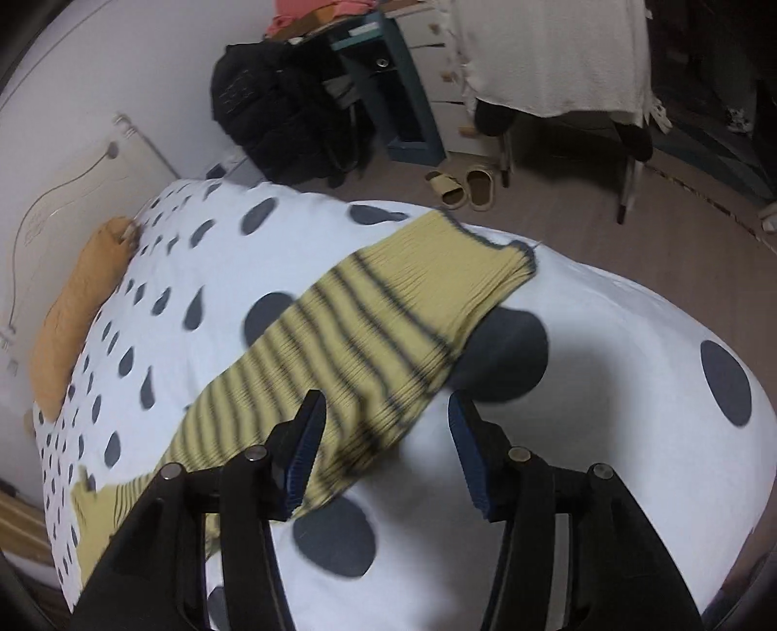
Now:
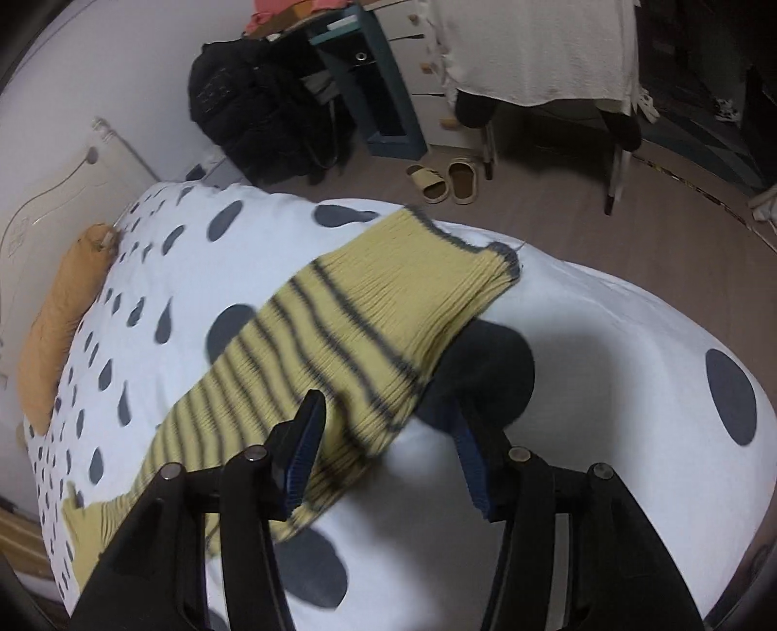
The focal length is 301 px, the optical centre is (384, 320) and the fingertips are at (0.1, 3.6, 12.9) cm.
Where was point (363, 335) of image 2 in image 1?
[402, 316]
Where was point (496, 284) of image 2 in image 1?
[516, 275]
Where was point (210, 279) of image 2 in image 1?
[245, 269]
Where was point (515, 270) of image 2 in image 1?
[533, 265]
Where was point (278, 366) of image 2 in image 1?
[319, 346]
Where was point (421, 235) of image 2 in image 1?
[451, 233]
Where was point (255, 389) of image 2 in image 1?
[295, 367]
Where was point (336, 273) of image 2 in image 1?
[376, 263]
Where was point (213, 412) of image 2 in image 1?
[250, 390]
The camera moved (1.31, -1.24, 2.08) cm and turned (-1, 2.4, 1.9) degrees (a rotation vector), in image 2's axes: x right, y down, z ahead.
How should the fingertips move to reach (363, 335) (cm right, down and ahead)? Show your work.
Match in image 1: (402, 316)
Lens distortion: small
Without the rotation = (402, 316) rotated by (1, -2.4, -1.9) degrees = (389, 310)
Shift in x = 389 - 363 = 26 px
Pixels from centre = 389 - 384 = 5 px
Depth = (focal length * move right - pixels from centre * move ahead) / shift = (301 * 1.31 - 5 * 2.08) / 26 = (394.31 - 10.4) / 26 = 383.91 / 26 = 14.8 cm
Right of the camera = (x - centre x) * depth / focal length = (363 - 384) * 14.8 / 301 = -1.0 cm
Down from the camera = (y - centre y) * depth / focal length = (335 - 320) * 14.8 / 301 = 0.7 cm
From the fingertips = (right, down, depth) - fingertips = (-1.0, 0.7, 14.8) - (0.1, 3.6, 12.9) = (-1.1, -2.9, 1.9) cm
Between the fingers? no
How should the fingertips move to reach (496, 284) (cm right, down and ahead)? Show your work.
Match in image 1: (516, 275)
Lens distortion: too large to triangulate
Depth ≈ 13.9 cm
Right of the camera ≈ 5.5 cm
Down from the camera ≈ -1.8 cm
From the fingertips = (right, down, depth) - fingertips = (5.5, -1.8, 13.9) - (0.1, 3.6, 12.9) = (5.4, -5.4, 1.0) cm
Between the fingers? no
